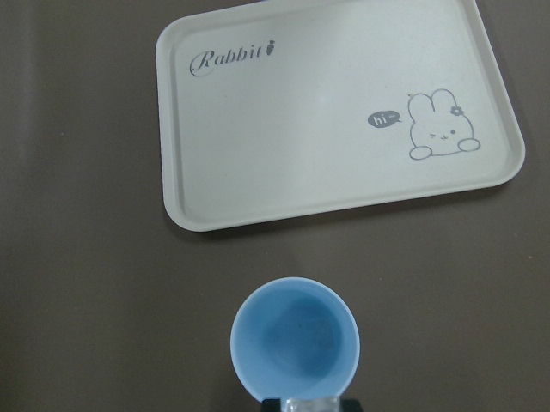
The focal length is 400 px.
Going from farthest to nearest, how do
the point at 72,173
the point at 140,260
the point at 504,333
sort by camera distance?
the point at 72,173
the point at 140,260
the point at 504,333

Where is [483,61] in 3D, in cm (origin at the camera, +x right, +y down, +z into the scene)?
(18.8, -13.0, 36.0)

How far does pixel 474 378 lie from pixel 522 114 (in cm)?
22.3

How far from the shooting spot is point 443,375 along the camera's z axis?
0.297m

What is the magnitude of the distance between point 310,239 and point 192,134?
0.491 feet

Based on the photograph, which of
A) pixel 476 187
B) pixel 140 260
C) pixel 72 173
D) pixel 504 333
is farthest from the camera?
pixel 72 173

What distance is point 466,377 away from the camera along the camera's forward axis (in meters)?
0.295

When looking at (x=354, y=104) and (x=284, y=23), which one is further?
(x=284, y=23)

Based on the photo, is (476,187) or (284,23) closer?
(476,187)

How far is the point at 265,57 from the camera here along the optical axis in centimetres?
38.9

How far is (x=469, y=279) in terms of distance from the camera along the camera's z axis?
313mm

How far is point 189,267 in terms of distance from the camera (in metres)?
0.342

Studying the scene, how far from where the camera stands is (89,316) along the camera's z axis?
34.0cm

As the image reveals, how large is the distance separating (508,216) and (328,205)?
0.476ft

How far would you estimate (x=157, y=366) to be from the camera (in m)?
0.323

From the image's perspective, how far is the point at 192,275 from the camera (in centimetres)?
33.9

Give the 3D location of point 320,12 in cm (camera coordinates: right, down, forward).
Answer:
(4.5, -19.1, 39.5)

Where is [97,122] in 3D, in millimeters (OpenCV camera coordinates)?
(-176, -81, 391)

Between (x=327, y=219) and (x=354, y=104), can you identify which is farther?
(x=354, y=104)

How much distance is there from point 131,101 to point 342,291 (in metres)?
0.271

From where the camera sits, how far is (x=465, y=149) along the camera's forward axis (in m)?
0.341

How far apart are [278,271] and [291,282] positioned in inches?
3.21

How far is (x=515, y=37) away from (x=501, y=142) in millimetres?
109
